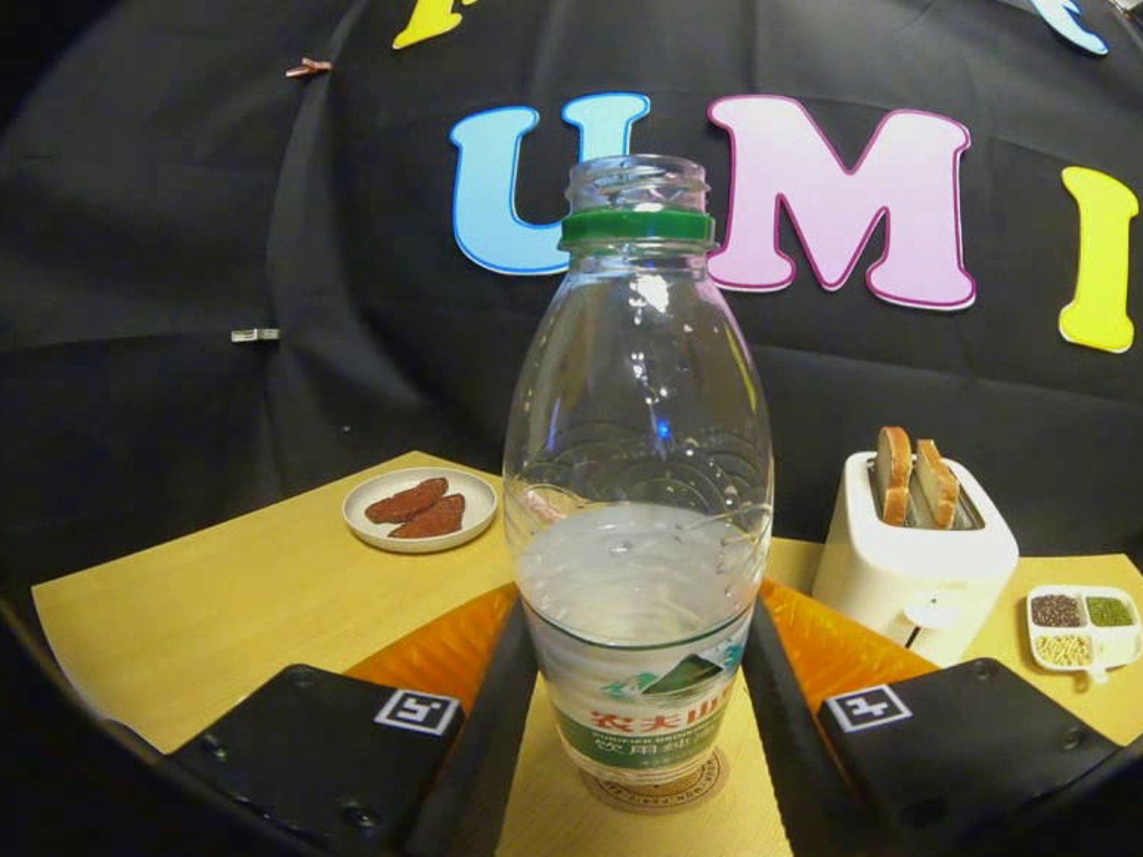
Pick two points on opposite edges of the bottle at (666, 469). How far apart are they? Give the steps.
Physical size ~ 5.8 cm
Edges: (504, 469), (773, 469)
Size in the image = 773 - 504 = 269 px
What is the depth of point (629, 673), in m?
0.093
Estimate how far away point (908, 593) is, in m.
0.226
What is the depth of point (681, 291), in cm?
9.5
